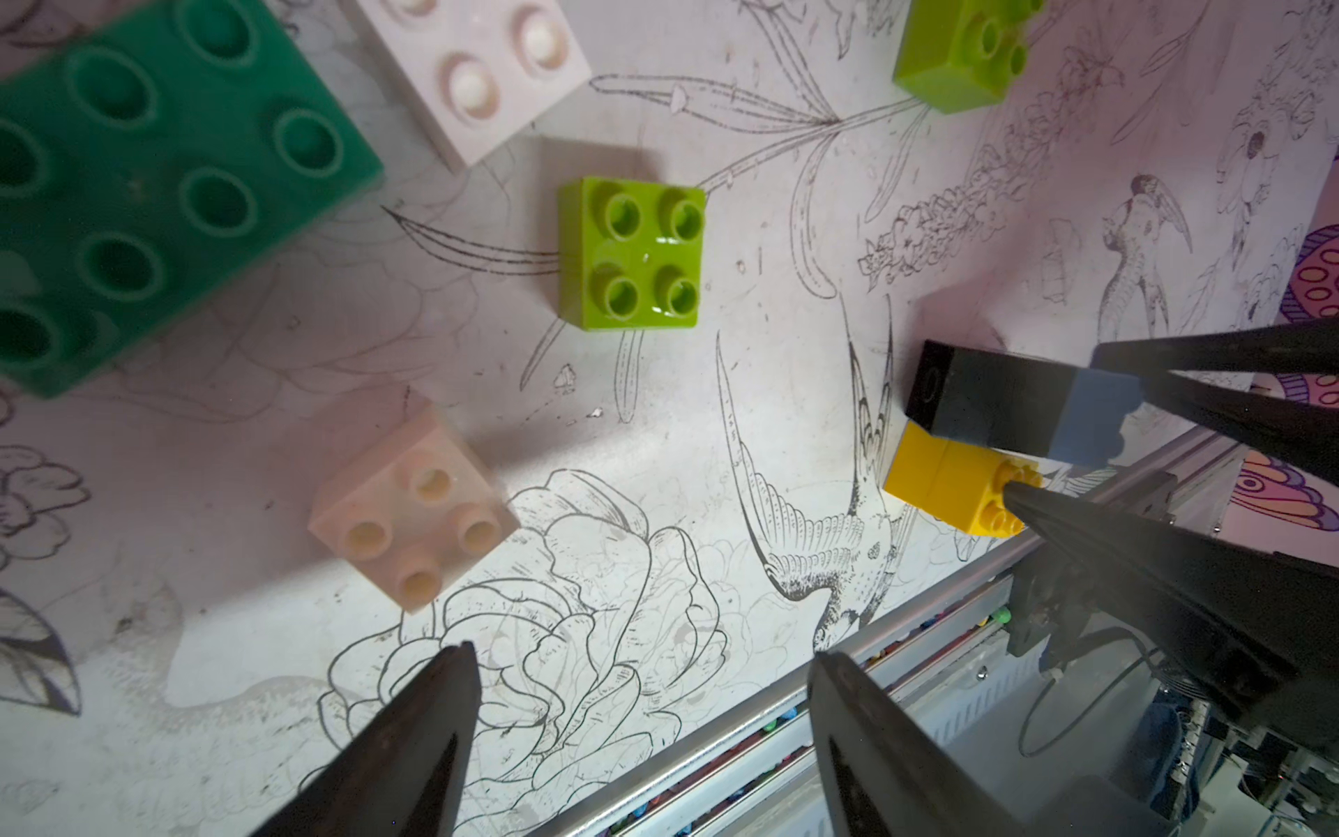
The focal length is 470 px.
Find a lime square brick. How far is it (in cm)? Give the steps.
Location: (964, 44)
Edge pixels: (898, 56), (1027, 56)
Span in pixels = 1027 - 898 = 129 px
Real span ≈ 3.8 cm
Distance = focal length * real span / span in pixels = 470 * 3.8 / 129 = 13.8 cm
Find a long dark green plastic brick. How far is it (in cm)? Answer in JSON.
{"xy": [183, 146], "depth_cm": 7.2}
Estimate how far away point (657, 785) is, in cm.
19.5
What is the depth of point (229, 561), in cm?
10.7
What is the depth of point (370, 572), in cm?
10.3
